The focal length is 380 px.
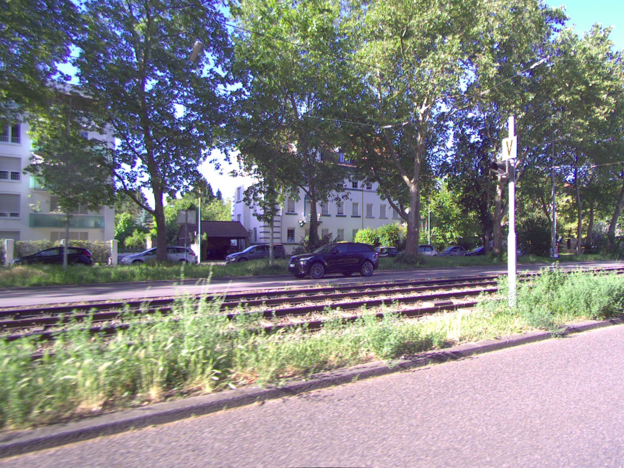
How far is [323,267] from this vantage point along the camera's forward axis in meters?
17.8

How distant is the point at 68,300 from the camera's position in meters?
9.80

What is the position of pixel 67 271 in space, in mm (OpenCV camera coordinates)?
(-9844, 1456, 15946)

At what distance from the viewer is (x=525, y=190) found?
143ft

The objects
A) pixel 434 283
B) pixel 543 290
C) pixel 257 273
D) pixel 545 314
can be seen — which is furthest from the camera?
pixel 257 273

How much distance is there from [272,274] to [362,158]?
13938 millimetres

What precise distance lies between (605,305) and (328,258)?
1213cm

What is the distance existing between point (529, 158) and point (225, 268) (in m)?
36.8

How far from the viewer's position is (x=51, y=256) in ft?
72.0

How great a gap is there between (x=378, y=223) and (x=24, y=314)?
44.9 meters

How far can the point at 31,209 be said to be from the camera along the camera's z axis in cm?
3142

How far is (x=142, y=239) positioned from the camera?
211ft

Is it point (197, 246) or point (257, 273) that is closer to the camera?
point (257, 273)

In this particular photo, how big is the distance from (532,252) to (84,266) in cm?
3898

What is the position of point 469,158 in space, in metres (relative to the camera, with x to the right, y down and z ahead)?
(16.69, -7.66, 40.03)

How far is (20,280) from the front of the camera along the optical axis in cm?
1532

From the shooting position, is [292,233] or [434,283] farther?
[292,233]

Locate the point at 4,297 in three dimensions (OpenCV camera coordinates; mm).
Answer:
(-8354, 1655, 10797)

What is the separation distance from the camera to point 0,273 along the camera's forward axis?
1612 centimetres

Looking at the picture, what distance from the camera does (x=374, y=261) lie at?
63.2 feet

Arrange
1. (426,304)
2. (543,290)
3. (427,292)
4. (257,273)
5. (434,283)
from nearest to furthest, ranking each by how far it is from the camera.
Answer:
(543,290) < (426,304) < (427,292) < (434,283) < (257,273)

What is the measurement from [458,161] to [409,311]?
35.3 metres

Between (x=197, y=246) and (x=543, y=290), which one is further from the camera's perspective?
(x=197, y=246)
